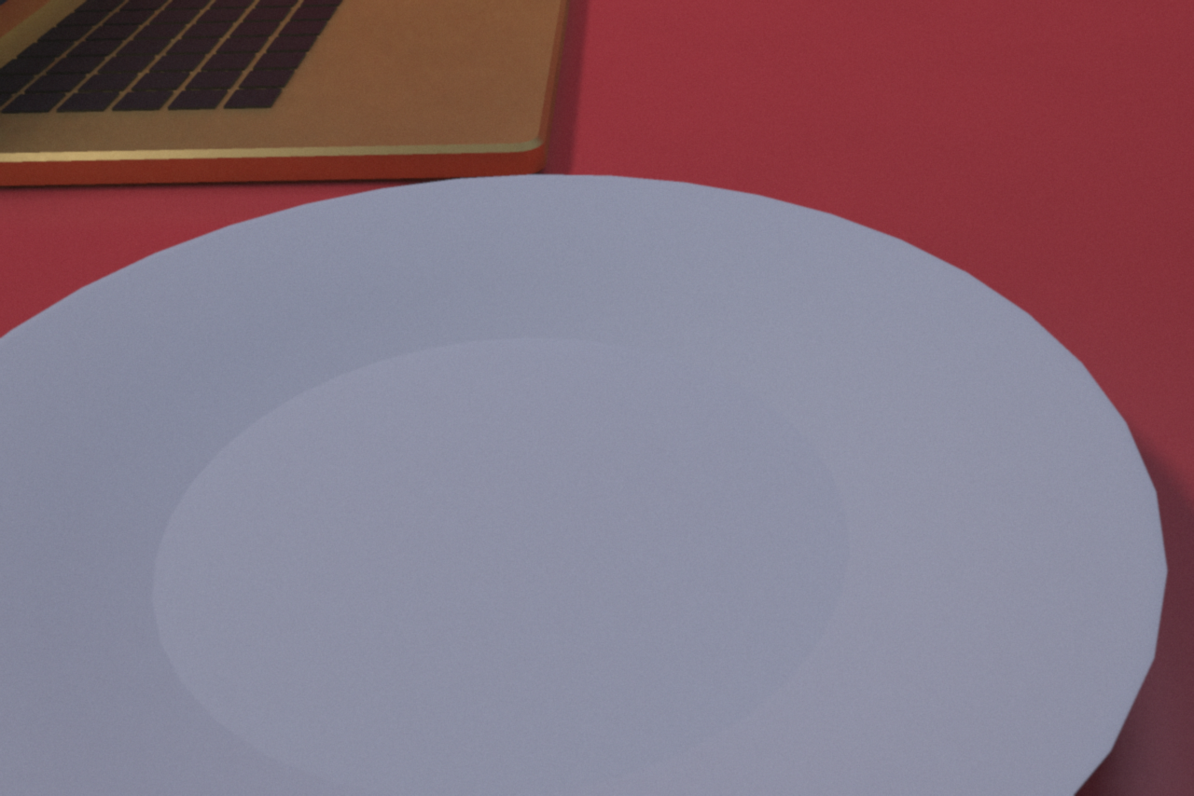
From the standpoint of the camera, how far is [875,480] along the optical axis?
24.0cm

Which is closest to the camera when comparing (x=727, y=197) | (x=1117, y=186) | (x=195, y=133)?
(x=727, y=197)

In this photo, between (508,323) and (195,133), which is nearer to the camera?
(508,323)

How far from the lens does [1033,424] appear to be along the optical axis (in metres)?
0.23

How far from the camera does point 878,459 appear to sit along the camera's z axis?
24.5cm

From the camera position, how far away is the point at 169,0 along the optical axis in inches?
20.23

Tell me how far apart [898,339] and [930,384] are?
0.053 feet

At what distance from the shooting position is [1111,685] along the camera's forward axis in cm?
17.2

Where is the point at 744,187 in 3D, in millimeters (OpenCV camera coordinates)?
(45, -64, 370)

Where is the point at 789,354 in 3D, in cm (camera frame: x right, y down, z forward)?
(4.4, -1.0, 27.6)

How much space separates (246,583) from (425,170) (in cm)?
18.6

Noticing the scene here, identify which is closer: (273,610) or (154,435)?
(273,610)

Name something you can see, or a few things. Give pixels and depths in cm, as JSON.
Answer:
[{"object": "plate", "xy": [562, 512], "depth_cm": 23.9}]

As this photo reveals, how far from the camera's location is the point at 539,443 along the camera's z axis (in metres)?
0.26

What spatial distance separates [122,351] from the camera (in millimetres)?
270

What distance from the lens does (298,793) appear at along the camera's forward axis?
0.602 ft

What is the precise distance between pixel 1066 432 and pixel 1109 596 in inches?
1.79

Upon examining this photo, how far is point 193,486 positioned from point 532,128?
181mm
